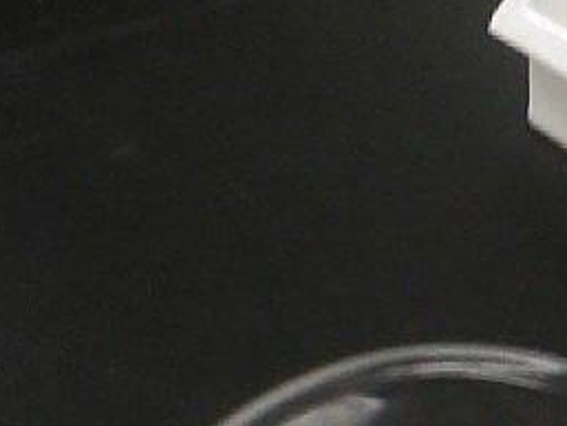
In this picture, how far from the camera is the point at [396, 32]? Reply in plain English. 642mm from the camera.
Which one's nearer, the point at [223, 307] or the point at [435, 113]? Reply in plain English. The point at [223, 307] is the nearer one.
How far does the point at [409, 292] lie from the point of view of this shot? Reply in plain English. 452mm.
